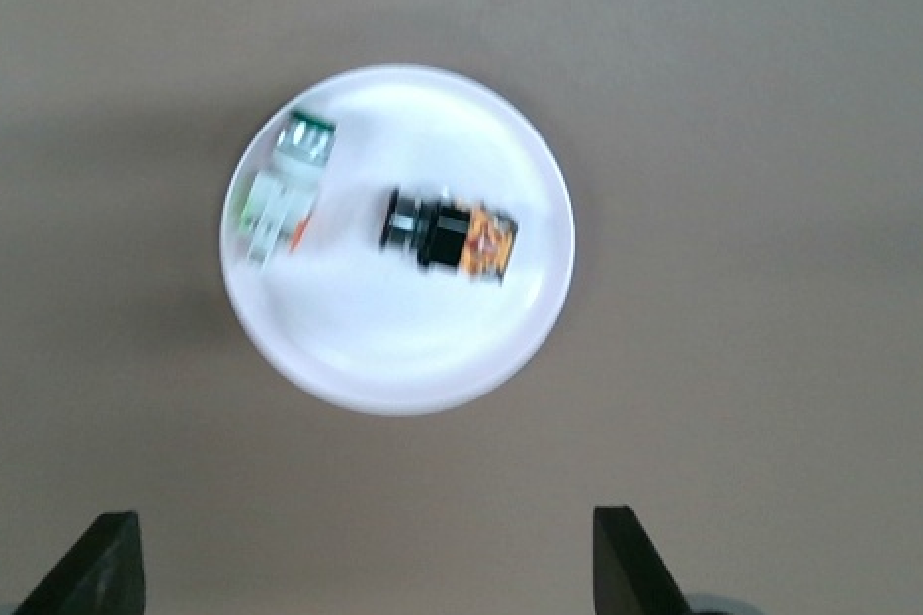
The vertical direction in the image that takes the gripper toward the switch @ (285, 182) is up.
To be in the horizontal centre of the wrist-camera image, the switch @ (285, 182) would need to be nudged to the right.
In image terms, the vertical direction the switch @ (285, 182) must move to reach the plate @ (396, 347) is down.
